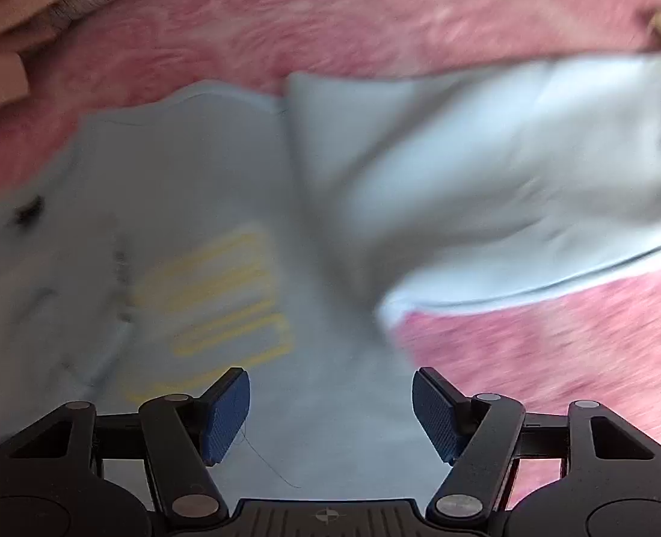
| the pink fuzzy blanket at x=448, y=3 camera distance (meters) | 0.335 |
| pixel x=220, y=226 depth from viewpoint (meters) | 0.269 |
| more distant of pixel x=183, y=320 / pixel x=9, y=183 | pixel x=9, y=183 |
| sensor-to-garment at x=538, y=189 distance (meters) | 0.241 |
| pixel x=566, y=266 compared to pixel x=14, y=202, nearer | pixel x=566, y=266 |
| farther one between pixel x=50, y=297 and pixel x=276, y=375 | pixel x=50, y=297 |
